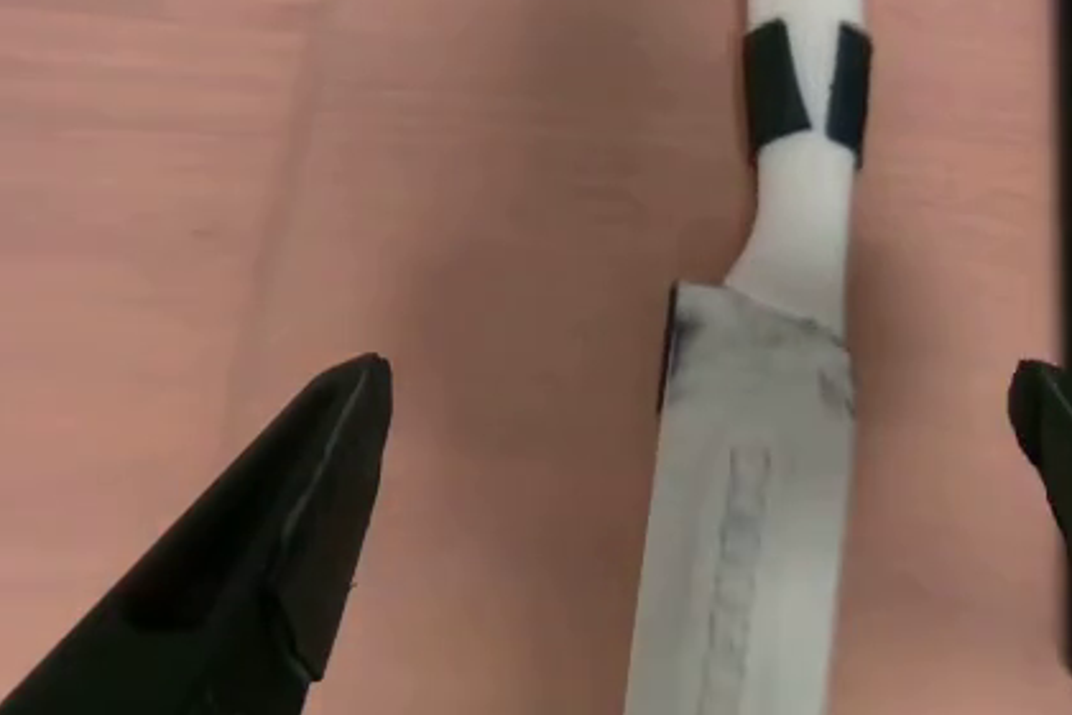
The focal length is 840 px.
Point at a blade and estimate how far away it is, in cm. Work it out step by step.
Location: (754, 583)
Edge pixels: (644, 561), (836, 583)
Size in the image = √((836 − 644)² + (583 − 561)²) = 193 px
Real size ≈ 4.6 cm
Distance from the camera = focal length × real size ÷ size in the image = 840 × 4.6 ÷ 193 = 20.0 cm
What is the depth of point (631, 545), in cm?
20.6
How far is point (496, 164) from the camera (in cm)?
23.4
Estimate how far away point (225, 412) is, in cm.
21.4
